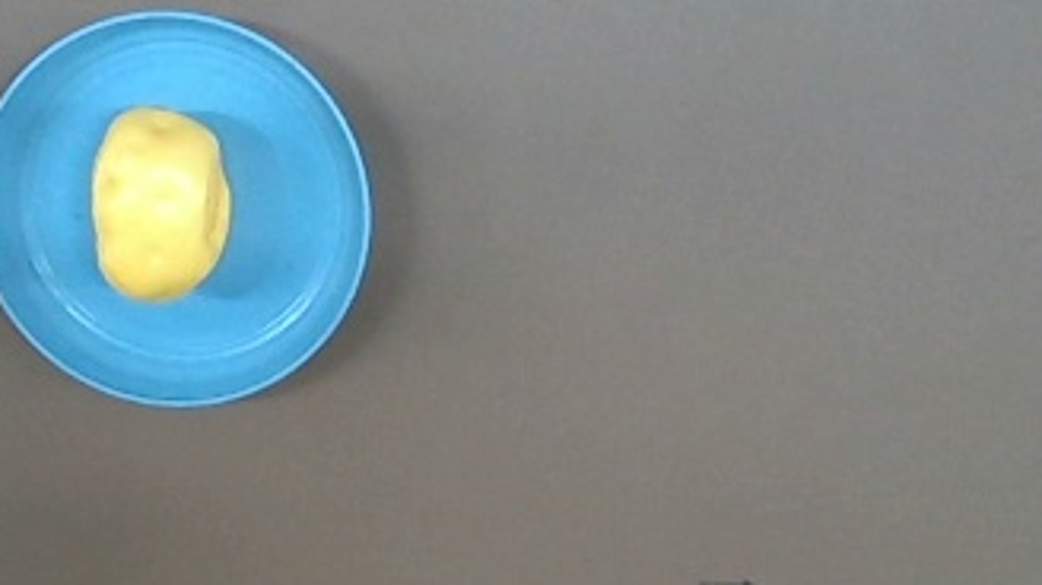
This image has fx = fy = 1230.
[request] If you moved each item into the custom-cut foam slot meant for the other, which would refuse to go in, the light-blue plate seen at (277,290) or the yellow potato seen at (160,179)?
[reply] The light-blue plate
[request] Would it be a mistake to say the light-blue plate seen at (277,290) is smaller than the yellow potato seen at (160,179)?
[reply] Yes
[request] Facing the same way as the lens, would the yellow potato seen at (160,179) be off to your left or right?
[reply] Left
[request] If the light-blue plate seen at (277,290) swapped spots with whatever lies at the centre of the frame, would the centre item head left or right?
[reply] Left
